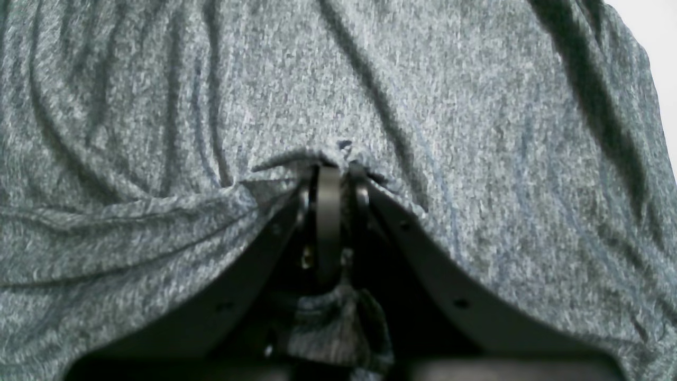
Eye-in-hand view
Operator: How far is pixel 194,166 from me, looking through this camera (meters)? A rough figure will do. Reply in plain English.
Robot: The camera is separated from pixel 194,166 by 0.15 m.
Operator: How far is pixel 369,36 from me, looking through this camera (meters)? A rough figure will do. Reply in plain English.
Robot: The camera is separated from pixel 369,36 by 0.18 m.
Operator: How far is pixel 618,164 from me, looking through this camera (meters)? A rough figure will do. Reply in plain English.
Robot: The camera is separated from pixel 618,164 by 0.16 m.
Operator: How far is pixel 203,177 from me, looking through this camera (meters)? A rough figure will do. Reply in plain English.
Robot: The camera is separated from pixel 203,177 by 0.15 m.
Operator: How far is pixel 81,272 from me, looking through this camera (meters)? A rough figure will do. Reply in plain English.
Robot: The camera is separated from pixel 81,272 by 0.12 m.
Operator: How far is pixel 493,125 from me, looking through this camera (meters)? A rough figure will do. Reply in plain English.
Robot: The camera is separated from pixel 493,125 by 0.17 m.
